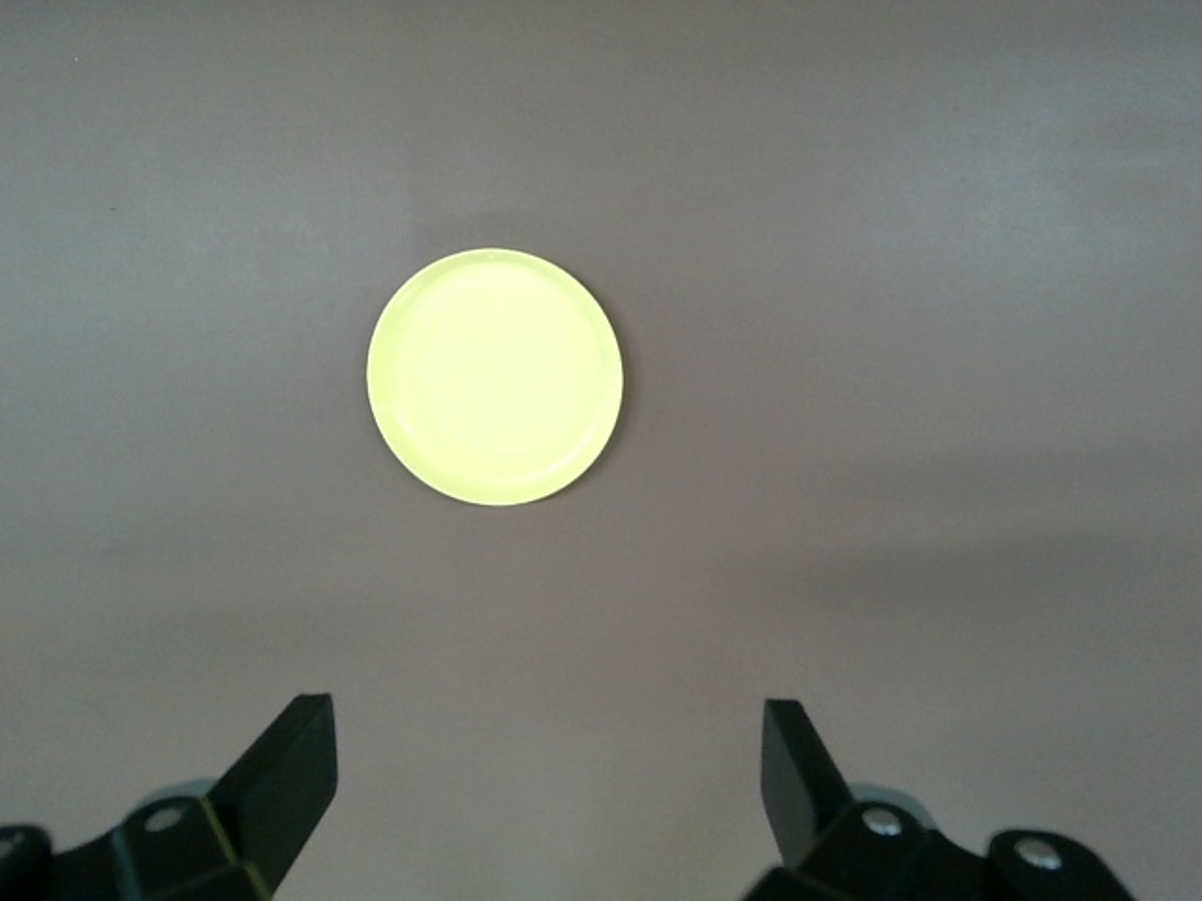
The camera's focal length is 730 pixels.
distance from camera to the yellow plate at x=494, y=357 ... 530 mm
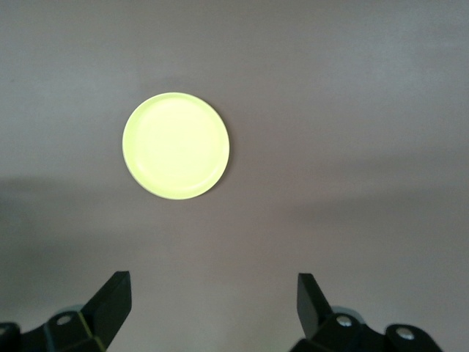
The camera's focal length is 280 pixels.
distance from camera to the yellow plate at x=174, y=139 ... 496 mm
